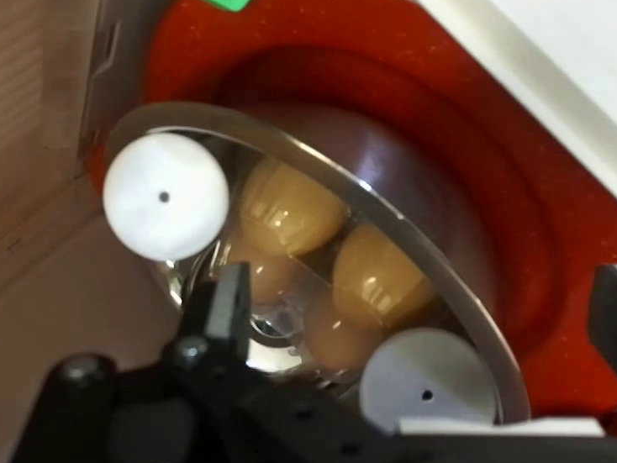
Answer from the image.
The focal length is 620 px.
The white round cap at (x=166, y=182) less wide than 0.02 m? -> no
